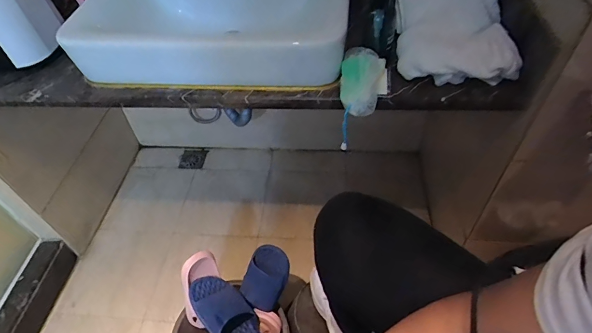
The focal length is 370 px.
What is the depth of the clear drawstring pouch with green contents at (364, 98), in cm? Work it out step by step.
Edge pixels: (351, 48), (345, 150)
Physical size ≈ 18.2 cm
Size in the image = sqrt((351 - 345)^2 + (150 - 48)^2) = 102 px
Distance from the camera = focal length * physical size / size in the image = 370 * 18.2 / 102 = 66.0 cm
